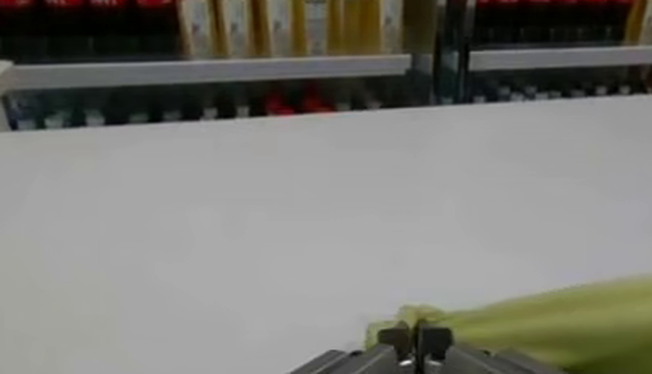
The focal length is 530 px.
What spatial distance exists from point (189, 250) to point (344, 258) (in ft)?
0.320

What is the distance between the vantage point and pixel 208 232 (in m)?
0.360

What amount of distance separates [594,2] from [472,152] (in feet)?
2.809

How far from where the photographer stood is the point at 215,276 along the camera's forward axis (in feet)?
1.048

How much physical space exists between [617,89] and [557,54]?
37.5cm

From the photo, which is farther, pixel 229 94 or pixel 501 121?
pixel 229 94

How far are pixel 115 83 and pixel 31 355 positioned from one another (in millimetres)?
804

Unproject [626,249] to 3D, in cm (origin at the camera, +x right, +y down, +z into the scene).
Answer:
(20.2, 4.1, 33.6)

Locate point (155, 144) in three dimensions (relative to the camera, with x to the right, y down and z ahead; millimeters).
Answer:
(-148, -37, 488)

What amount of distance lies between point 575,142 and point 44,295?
0.447 metres

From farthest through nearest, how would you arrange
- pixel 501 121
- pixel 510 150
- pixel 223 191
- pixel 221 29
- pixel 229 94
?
pixel 229 94, pixel 221 29, pixel 501 121, pixel 510 150, pixel 223 191

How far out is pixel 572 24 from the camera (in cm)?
112.6

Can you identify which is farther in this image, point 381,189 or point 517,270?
point 381,189

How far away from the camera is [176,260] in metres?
0.335

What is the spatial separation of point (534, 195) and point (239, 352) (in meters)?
0.257

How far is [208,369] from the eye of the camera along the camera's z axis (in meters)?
0.255

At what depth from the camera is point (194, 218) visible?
0.377 metres

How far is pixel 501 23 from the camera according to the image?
109.6cm

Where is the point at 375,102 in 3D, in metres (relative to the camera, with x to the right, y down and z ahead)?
(0.118, -0.198, 1.252)

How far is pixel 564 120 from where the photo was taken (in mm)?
543

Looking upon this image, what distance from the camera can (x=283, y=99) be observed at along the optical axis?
116.4 centimetres

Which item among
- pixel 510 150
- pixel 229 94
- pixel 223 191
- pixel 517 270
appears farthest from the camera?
pixel 229 94
